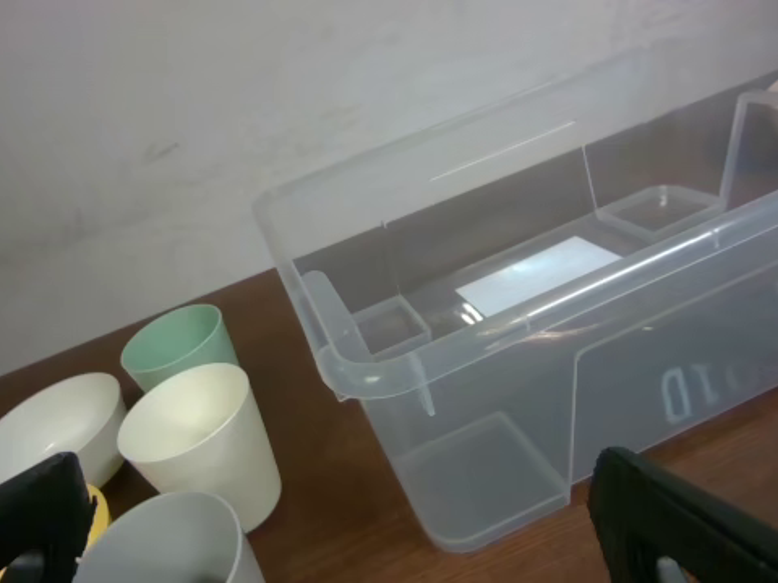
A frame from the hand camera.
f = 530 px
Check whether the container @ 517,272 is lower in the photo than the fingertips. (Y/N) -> N
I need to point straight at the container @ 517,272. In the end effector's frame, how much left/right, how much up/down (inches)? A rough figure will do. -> 6 to the right, then 4 down
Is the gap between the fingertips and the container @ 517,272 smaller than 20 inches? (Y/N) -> Y
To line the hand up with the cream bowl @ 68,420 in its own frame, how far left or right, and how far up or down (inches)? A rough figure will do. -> 9 to the left, then 9 down
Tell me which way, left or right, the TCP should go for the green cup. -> left
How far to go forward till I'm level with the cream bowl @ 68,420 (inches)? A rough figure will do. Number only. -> 11
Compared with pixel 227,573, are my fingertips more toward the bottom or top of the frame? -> top
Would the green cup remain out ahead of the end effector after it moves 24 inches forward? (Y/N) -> N
